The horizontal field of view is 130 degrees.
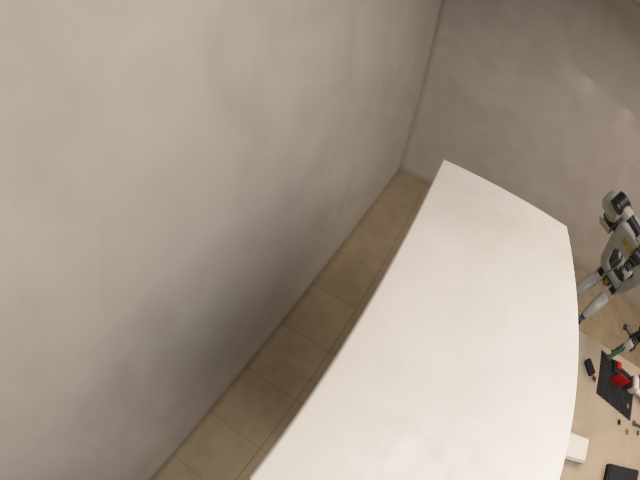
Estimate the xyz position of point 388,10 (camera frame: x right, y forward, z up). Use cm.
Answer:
(36.0, 110.2, 120.7)

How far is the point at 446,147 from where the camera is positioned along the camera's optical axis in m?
2.810

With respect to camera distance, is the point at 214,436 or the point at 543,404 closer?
the point at 543,404

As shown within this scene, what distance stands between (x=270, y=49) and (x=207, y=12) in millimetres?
254

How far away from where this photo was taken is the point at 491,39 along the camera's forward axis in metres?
1.797

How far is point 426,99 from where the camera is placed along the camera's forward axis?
2586 millimetres

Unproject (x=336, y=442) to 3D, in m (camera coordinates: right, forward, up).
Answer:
(0.022, 0.313, -0.275)

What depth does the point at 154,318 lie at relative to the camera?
749 millimetres

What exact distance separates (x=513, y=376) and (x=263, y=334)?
5.132ft

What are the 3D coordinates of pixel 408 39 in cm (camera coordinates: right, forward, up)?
(62.0, 155.2, 140.4)

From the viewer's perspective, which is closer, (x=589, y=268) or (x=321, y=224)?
(x=321, y=224)

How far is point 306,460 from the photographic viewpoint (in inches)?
11.56

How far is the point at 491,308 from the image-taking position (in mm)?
471

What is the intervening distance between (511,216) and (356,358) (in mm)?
611

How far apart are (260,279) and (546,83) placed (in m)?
2.956

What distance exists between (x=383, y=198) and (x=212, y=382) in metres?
2.372

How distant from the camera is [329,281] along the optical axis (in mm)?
2181

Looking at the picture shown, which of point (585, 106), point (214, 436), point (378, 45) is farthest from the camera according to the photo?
point (585, 106)

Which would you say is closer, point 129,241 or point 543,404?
point 543,404

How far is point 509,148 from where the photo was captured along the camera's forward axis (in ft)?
7.802

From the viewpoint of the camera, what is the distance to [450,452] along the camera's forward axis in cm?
29.9

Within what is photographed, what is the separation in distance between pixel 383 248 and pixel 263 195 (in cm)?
164.6

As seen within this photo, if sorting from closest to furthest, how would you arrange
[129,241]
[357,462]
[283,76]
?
[357,462], [129,241], [283,76]
